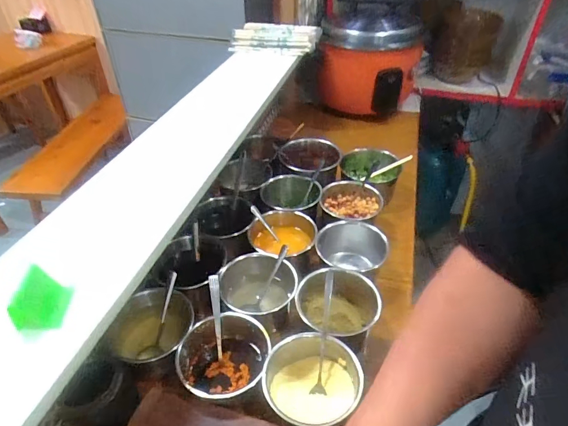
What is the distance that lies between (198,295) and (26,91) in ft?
6.65

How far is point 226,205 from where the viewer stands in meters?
0.82

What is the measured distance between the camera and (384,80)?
1.21 metres

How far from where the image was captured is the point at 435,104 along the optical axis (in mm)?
1565

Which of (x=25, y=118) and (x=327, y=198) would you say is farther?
(x=25, y=118)

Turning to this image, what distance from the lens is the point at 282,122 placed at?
49.04 inches

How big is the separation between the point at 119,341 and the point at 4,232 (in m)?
1.71

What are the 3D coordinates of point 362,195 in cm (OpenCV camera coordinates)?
(17.1, -3.6, 84.5)

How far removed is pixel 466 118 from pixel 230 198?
1.22 metres

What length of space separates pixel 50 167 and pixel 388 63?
59.98 inches

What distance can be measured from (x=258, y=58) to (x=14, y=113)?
191.7 centimetres

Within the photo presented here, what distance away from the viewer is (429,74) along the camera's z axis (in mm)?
1358

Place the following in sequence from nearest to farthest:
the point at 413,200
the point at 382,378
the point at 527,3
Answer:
the point at 382,378 < the point at 413,200 < the point at 527,3

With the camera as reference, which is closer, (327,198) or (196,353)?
(196,353)

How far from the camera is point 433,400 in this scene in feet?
1.10

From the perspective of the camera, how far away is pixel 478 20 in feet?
4.55

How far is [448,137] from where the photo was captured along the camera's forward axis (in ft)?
5.38

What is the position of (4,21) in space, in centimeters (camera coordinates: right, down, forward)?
(-149.5, -102.1, 212.3)

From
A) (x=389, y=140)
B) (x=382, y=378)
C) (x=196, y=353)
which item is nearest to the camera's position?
(x=382, y=378)

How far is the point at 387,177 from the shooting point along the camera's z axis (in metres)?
0.90

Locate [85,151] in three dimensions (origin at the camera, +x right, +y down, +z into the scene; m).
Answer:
(-0.963, -0.297, 1.888)

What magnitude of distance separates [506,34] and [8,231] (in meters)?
2.35

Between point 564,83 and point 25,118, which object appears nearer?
point 564,83
